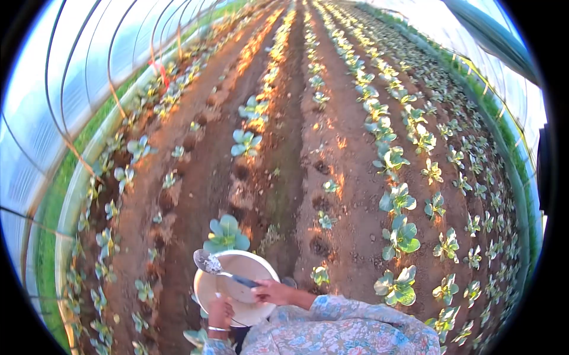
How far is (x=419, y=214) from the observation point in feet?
4.21

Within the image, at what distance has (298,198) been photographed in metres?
1.50

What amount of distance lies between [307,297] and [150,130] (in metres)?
2.31

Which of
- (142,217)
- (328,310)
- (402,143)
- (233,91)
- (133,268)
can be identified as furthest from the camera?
(233,91)

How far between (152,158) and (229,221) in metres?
1.23

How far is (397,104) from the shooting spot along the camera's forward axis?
1.97 metres

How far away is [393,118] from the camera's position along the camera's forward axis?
2019 mm

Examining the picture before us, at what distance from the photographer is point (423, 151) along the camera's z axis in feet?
4.91

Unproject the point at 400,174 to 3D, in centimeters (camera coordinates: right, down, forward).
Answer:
(129.5, 5.8, 154.3)

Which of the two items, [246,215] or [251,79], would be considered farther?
[251,79]

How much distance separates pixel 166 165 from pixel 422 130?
280.9 centimetres

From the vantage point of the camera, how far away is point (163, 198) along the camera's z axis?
1411 millimetres

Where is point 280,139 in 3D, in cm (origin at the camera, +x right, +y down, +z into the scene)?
(6.0, -30.4, 186.0)

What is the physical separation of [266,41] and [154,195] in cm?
321.9

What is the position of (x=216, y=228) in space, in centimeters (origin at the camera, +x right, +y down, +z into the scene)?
(-42.2, 43.7, 123.7)

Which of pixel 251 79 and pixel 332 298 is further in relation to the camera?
pixel 251 79

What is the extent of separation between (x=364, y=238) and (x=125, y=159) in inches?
106.31

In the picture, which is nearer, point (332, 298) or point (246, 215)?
point (332, 298)

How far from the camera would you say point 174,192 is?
144.6 cm

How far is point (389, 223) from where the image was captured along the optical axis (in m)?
1.27

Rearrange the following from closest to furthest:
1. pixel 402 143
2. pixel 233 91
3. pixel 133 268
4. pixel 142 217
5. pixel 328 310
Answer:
1. pixel 328 310
2. pixel 133 268
3. pixel 142 217
4. pixel 402 143
5. pixel 233 91

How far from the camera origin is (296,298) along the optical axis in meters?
0.38

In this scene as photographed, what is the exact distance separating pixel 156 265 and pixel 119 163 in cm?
140.2
